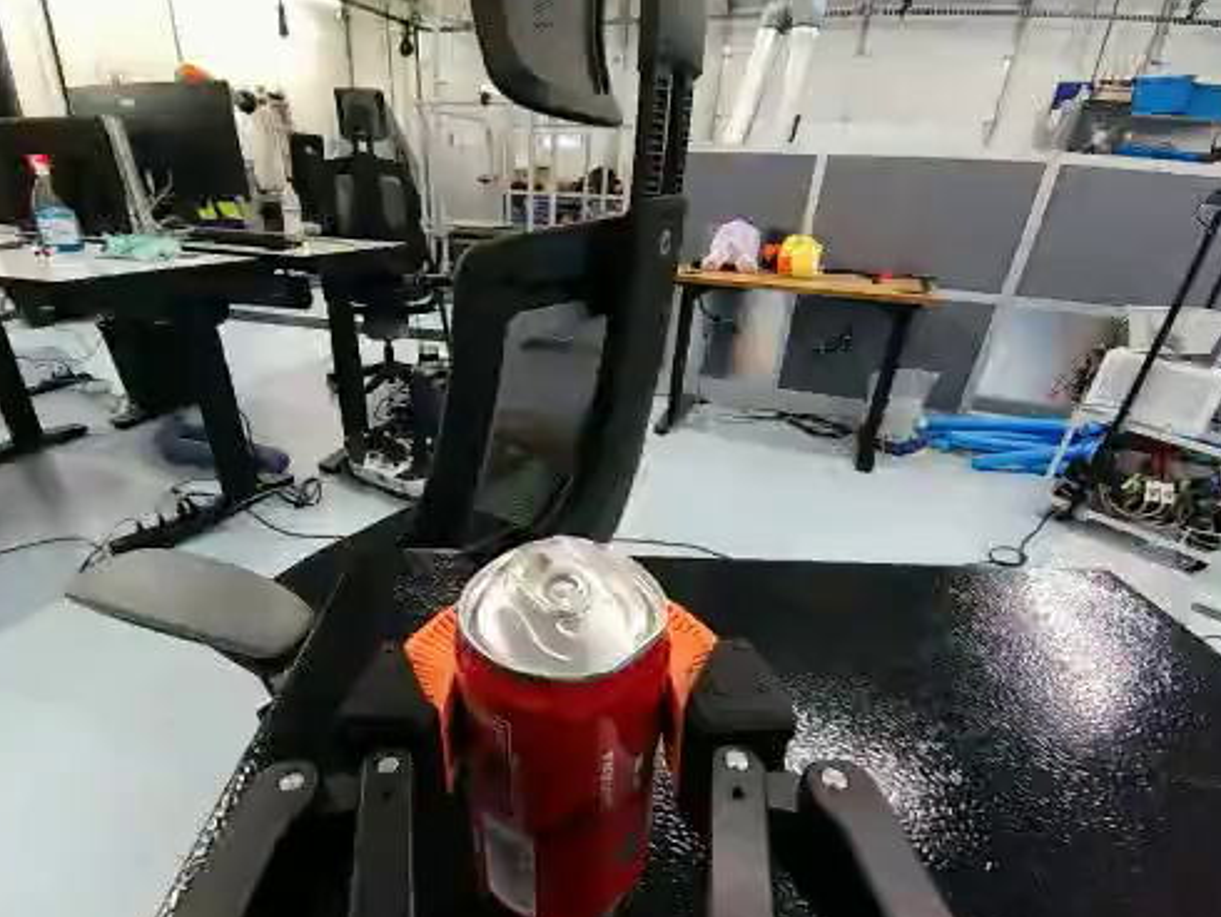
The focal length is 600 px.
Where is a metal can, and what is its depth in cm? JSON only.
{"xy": [564, 649], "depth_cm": 13.9}
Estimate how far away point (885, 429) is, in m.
2.755
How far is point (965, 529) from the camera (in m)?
2.141
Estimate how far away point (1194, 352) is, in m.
1.922
